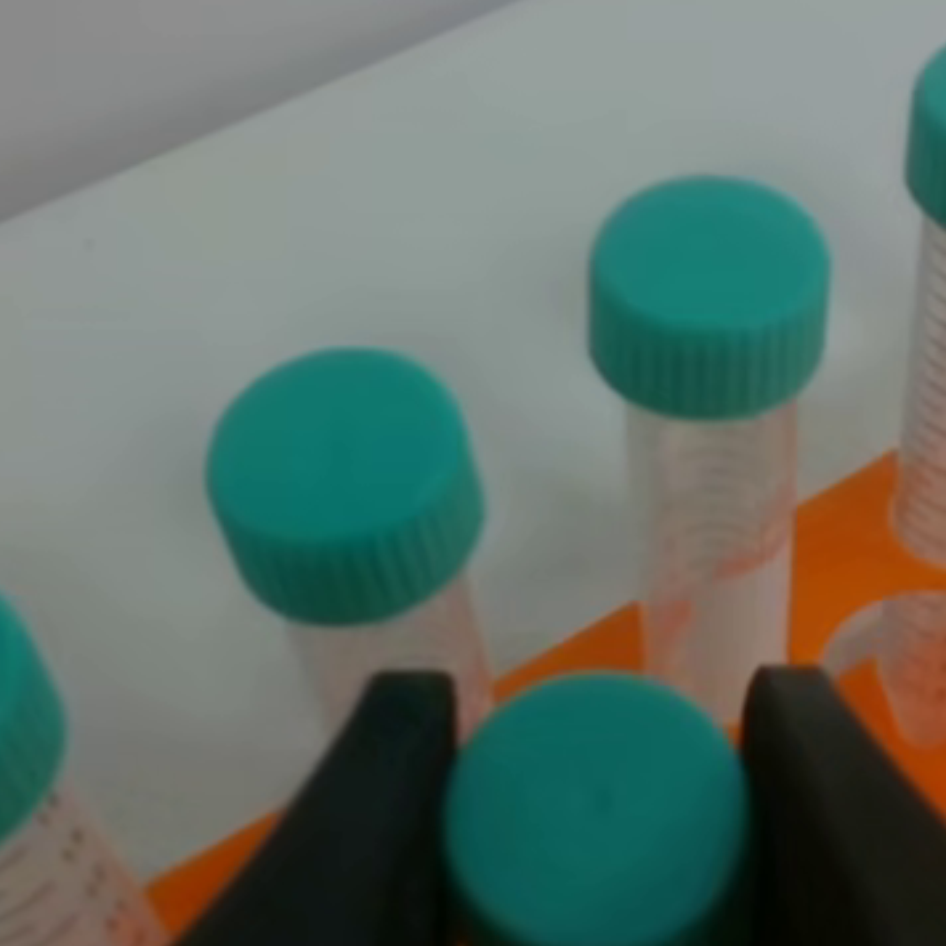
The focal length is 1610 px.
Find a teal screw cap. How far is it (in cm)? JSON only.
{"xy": [710, 267], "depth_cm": 14.1}
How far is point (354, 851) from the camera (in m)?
0.093
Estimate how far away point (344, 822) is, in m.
0.097
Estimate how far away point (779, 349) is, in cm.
14.0
